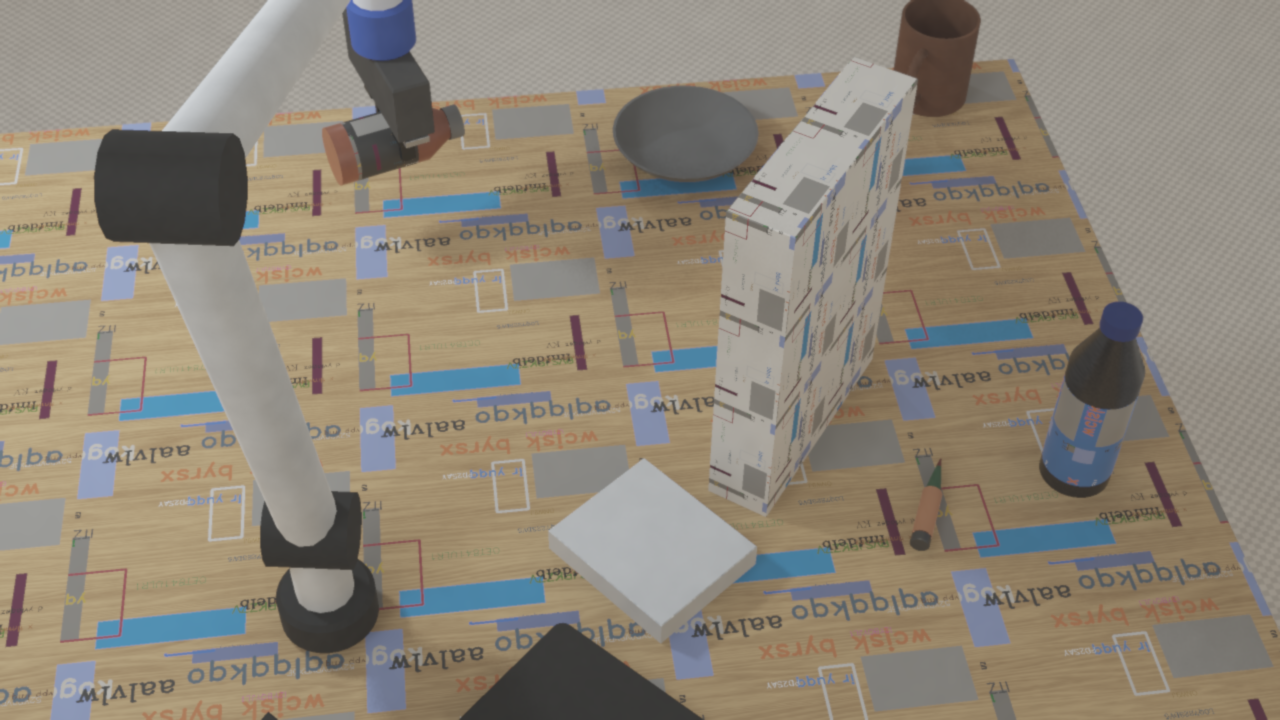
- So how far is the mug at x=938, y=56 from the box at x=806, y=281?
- 0.55 m
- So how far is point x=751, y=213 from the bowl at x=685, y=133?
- 0.55 m
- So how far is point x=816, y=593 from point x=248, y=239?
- 0.64 m
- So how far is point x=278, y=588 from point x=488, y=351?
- 0.31 m
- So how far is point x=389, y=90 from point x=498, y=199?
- 0.25 m
